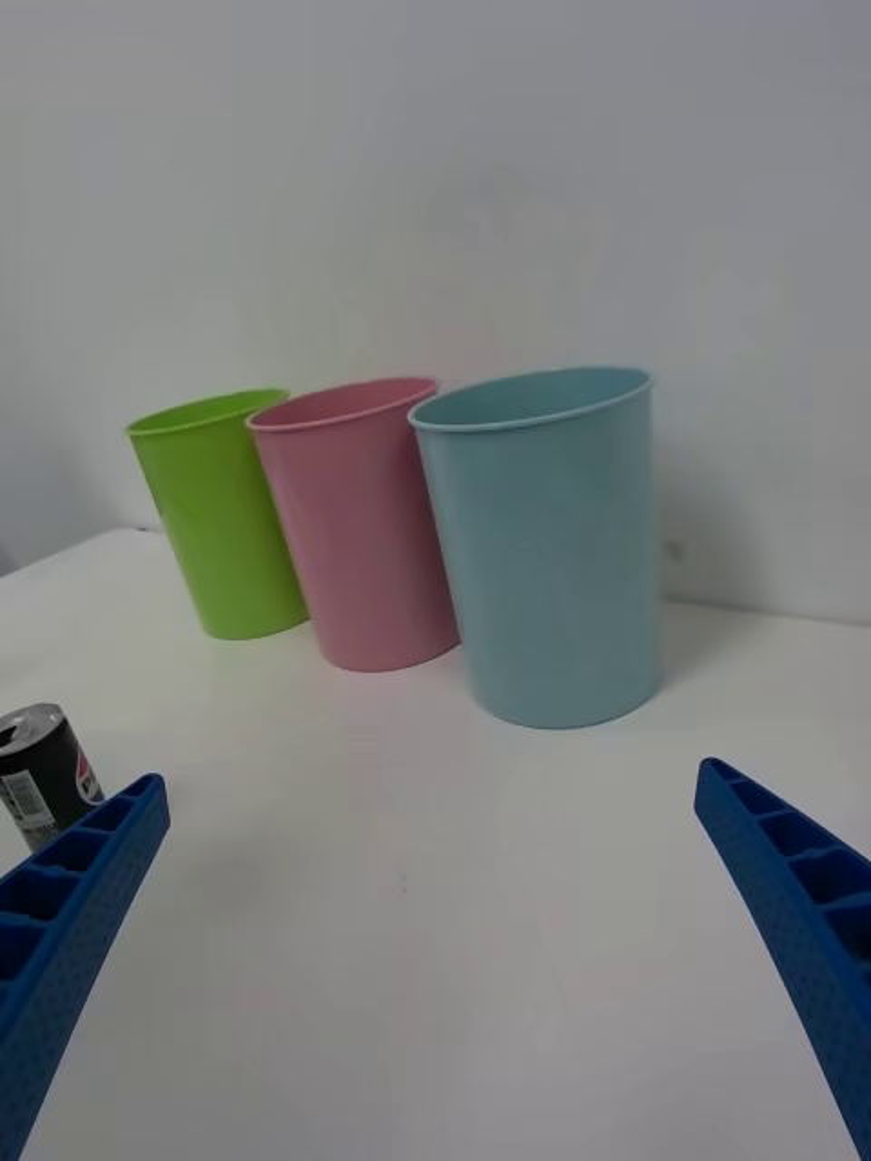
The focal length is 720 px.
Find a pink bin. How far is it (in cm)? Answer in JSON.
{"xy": [360, 528], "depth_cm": 56.6}
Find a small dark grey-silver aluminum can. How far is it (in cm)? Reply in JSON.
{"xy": [44, 775], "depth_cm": 42.8}
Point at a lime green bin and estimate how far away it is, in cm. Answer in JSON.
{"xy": [222, 517], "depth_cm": 67.5}
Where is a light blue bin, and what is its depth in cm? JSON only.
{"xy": [554, 546], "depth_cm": 44.3}
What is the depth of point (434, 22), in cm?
53.9
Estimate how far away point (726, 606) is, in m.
0.609
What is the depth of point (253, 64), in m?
0.645
